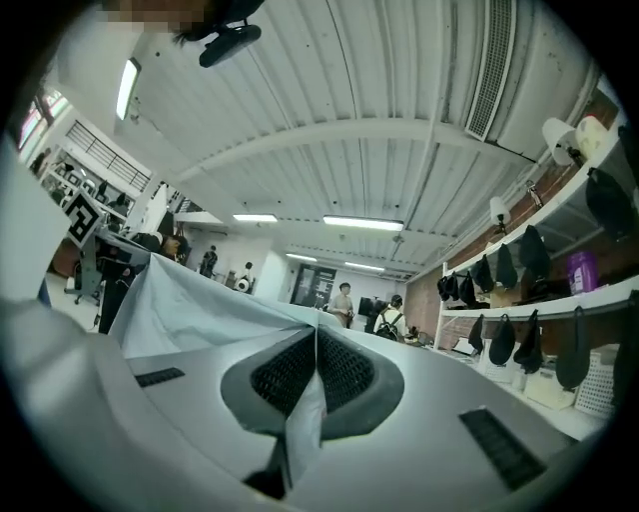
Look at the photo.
At what distance from the camera does the spot at pixel (427, 218) appear (m)?
Looks like 2.13 m.
From where this photo was taken, how far away is the spot at pixel (398, 165) (m)?
Maybe 1.47 m.
What's the camera's distance to the spot at pixel (453, 238) (m)?
Around 2.32 m.
If I'm looking through this camera, how far away is the spot at pixel (414, 242) (m)?
I'd say 2.95 m.
Work out how far the spot at pixel (422, 222) is from the spot at pixel (364, 145). Answer in m.
It comes to 1.69 m.
Depth reading at the spot at pixel (422, 222) (m)?
2.26 m from the camera.
Camera-wise, the spot at pixel (364, 145) or the spot at pixel (432, 264), which is closer?
The closer one is the spot at pixel (364, 145).
